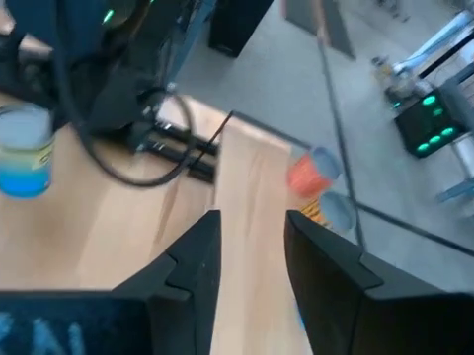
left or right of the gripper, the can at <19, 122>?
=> left
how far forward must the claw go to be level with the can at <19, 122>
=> 24.6 centimeters
